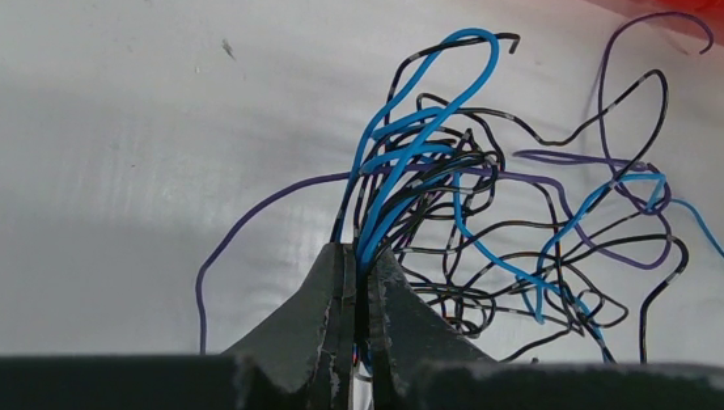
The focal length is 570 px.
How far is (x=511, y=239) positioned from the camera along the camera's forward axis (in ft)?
0.797

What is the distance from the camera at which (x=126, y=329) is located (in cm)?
18.7

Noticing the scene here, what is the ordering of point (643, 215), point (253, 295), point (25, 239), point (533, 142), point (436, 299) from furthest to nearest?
point (643, 215)
point (533, 142)
point (436, 299)
point (253, 295)
point (25, 239)

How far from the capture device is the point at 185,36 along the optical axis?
19.5 cm

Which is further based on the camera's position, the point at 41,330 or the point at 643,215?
the point at 643,215

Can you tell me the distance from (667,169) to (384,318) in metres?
0.240

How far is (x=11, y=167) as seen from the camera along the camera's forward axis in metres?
0.175

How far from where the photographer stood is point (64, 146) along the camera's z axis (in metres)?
0.181

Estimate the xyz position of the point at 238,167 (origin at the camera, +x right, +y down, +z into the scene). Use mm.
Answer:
(-45, -14, 201)

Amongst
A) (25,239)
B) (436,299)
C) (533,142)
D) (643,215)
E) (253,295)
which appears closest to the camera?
(25,239)

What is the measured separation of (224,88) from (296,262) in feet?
0.223

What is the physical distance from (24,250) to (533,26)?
0.718 ft

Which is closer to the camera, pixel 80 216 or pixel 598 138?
pixel 80 216

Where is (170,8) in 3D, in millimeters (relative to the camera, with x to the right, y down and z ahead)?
(-67, -68, 194)

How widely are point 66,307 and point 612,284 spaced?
22.7 cm

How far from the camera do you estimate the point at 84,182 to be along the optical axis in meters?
0.183

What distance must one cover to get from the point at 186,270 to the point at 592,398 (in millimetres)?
179

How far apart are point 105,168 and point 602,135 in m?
0.214

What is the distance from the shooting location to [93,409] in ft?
0.103

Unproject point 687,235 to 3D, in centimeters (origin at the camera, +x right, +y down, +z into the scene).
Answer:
(16.4, 1.5, 28.1)

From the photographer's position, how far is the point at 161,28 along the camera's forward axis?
193 mm

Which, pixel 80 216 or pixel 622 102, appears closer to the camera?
pixel 80 216

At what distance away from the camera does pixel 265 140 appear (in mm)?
205
